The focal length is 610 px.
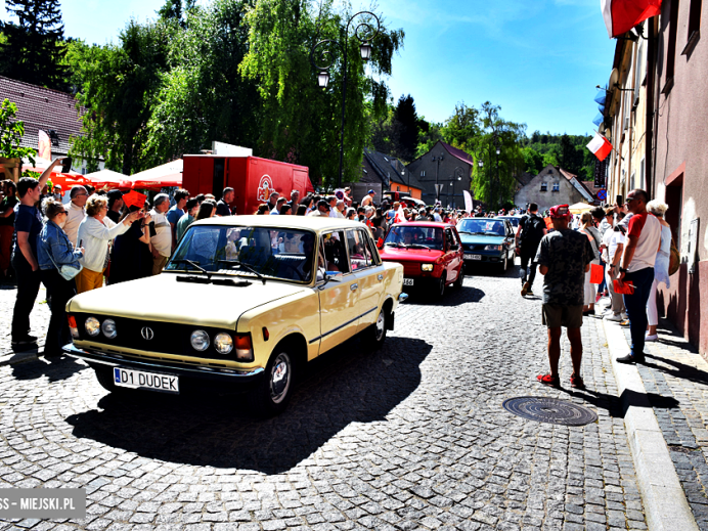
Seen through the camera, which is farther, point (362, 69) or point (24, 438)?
point (362, 69)

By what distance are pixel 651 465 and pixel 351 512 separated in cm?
221

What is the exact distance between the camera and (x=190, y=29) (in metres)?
33.1

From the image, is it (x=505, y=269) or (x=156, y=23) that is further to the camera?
(x=156, y=23)

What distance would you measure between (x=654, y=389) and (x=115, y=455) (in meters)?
5.19

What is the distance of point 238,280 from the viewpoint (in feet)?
18.3

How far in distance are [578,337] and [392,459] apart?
121 inches

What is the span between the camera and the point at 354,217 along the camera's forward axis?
14974 mm

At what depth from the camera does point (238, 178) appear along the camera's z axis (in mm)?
16800

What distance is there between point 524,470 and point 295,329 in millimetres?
2138

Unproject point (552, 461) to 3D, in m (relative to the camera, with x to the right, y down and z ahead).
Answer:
(1.51, 1.49, 4.68)

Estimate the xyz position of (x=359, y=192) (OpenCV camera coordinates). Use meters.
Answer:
(0.53, -6.97, 58.84)

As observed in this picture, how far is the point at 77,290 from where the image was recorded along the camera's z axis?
293 inches

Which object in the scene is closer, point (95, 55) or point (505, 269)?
point (505, 269)

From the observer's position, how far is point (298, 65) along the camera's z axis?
2793 cm

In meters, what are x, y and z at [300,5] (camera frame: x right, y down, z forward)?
(-2.54, -12.27, 28.90)

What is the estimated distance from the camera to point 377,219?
1685 cm

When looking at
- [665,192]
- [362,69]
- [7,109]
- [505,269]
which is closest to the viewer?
[665,192]

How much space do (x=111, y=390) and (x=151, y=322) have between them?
1.10 metres

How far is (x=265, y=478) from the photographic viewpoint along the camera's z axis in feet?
13.4

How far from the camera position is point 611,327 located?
9.97 metres

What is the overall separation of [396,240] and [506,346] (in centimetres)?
560

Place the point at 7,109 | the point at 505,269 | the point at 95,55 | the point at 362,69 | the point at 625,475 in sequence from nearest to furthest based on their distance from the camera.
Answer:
the point at 625,475 → the point at 7,109 → the point at 505,269 → the point at 362,69 → the point at 95,55
